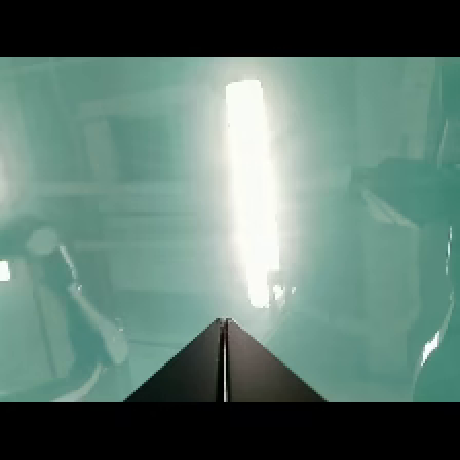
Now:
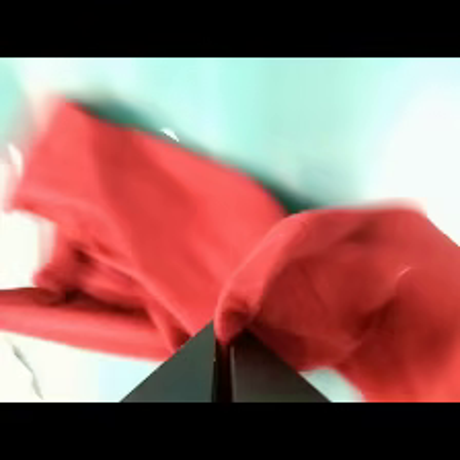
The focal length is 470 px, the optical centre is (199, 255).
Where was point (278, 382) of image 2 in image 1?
on the gripper
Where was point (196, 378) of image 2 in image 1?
on the gripper
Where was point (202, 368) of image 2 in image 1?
on the gripper
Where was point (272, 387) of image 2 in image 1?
on the gripper
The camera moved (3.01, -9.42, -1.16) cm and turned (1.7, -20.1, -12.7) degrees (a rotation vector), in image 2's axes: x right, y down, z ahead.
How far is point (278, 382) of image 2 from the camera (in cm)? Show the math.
In image 1: it moves with the camera, so can't triangulate
Depth by eye ≈ 13.5 cm
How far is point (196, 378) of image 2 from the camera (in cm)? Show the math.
In image 1: it moves with the camera, so can't triangulate
Depth by eye ≈ 13.9 cm
